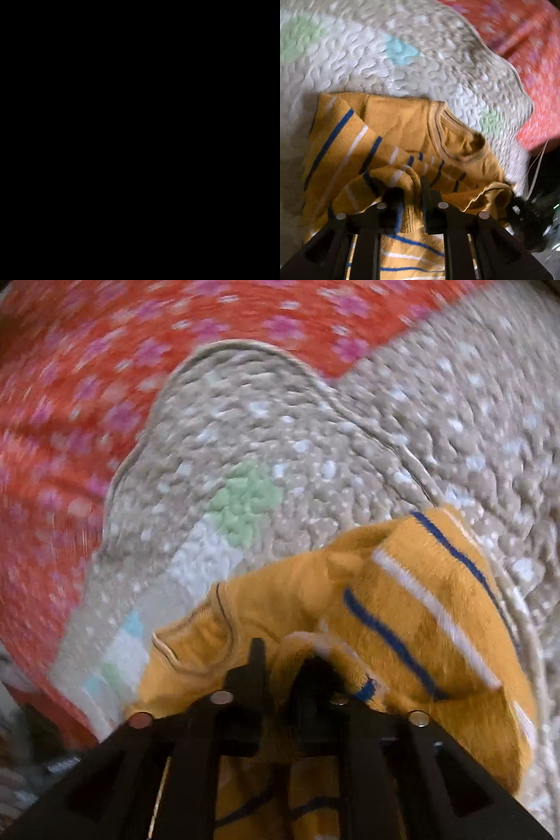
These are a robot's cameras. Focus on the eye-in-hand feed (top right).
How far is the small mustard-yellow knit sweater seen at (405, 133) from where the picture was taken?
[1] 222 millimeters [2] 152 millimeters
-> 2
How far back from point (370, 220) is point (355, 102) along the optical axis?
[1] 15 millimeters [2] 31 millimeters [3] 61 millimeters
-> 3
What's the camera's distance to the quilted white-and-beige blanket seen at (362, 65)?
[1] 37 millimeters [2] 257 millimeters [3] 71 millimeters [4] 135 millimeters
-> 4
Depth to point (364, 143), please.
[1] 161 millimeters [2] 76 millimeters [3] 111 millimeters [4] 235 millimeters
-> 3
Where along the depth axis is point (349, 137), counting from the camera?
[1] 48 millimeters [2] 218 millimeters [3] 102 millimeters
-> 3
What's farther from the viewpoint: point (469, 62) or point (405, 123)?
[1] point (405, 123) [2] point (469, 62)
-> 2
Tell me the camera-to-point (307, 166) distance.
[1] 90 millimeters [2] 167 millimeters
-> 1
